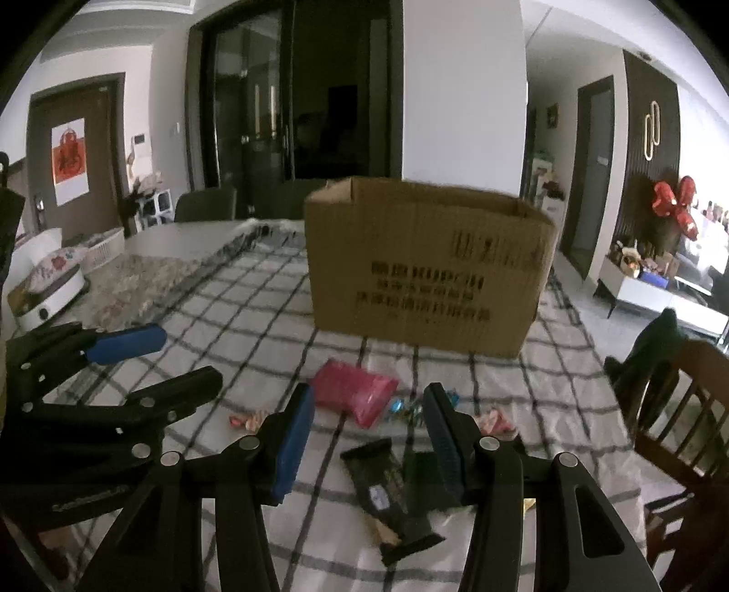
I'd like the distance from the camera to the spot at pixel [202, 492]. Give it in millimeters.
approximately 57 mm
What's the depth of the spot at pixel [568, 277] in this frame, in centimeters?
approximately 217 cm
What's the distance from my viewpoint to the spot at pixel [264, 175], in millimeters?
approximately 1591 mm
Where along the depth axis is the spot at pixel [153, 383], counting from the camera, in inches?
approximately 9 in
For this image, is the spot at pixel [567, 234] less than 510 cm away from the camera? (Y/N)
Y
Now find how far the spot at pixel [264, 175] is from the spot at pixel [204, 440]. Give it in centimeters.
approximately 181 cm
